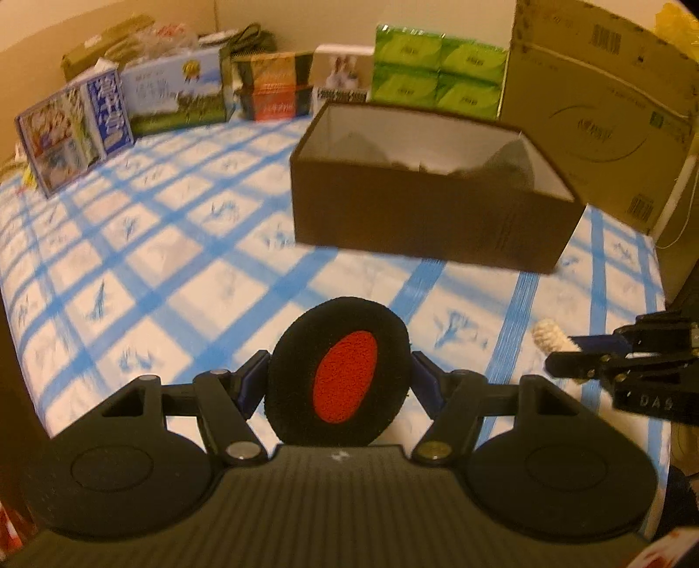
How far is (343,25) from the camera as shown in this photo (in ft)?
3.41

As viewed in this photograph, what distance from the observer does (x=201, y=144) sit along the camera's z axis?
0.63m

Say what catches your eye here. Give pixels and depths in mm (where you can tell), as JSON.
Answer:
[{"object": "large cardboard box", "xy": [603, 109]}, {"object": "open brown box", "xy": [428, 210], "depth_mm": 334}]

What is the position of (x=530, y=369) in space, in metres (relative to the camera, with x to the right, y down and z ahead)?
(0.192, 0.093, 0.280)

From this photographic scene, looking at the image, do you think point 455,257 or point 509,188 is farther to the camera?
point 455,257

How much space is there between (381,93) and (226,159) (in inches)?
13.20

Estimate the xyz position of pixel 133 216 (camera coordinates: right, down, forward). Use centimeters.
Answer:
(-33.1, -9.8, 44.3)

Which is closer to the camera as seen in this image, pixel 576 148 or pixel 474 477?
pixel 474 477

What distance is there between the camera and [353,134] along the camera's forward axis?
48.8 cm

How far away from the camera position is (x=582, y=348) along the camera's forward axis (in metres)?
0.18

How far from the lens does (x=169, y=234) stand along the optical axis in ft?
1.35

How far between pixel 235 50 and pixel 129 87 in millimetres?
649

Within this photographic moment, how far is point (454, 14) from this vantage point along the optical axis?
803mm

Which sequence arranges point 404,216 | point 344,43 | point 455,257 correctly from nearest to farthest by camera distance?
point 404,216, point 455,257, point 344,43

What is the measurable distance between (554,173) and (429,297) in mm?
258

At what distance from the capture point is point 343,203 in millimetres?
344

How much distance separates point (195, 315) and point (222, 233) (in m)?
0.14

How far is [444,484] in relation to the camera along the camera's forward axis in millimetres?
49
